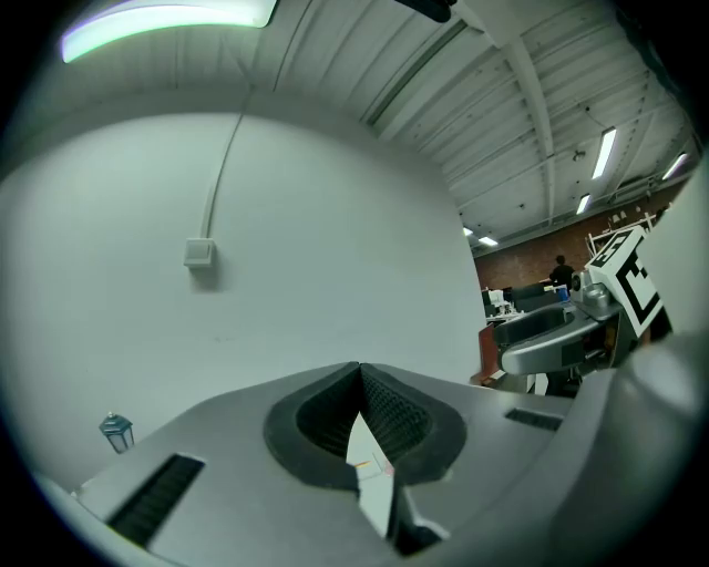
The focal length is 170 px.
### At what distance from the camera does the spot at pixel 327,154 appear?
Roughly 0.797 metres.

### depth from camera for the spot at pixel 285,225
Roughly 0.601 metres.

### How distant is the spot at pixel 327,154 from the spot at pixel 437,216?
Roughly 0.960 metres.

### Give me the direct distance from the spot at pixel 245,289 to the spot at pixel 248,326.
Roughly 0.118 metres.

